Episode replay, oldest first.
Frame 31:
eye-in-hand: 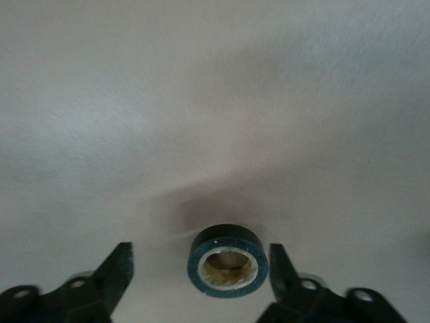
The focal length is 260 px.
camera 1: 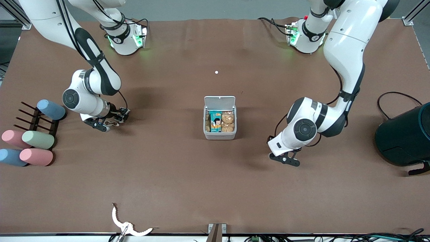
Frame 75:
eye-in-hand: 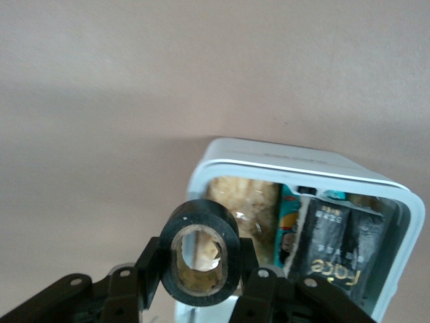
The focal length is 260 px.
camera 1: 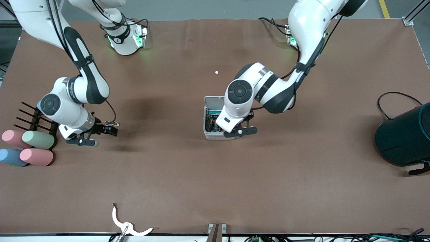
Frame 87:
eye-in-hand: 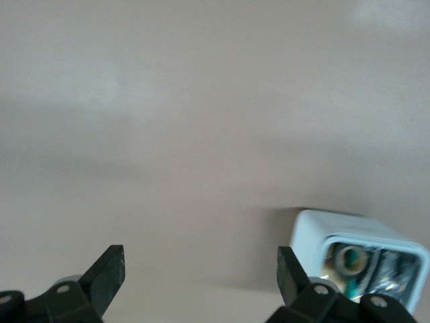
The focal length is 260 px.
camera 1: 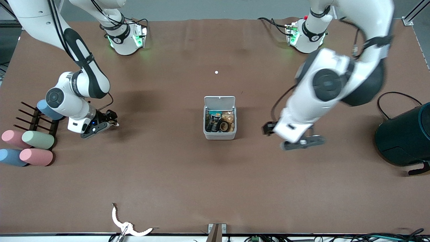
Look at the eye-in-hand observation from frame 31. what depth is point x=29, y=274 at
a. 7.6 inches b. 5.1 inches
a
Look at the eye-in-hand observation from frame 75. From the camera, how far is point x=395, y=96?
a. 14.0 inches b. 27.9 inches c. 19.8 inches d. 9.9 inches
d
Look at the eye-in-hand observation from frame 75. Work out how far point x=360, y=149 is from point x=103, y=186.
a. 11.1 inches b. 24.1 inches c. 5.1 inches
a
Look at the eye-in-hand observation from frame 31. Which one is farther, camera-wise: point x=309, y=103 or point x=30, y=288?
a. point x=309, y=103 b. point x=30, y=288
a
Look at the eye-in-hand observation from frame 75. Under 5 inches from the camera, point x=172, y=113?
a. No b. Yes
a
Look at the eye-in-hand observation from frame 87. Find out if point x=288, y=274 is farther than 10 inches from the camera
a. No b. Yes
a
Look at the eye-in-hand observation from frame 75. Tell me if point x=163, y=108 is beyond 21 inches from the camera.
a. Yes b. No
b
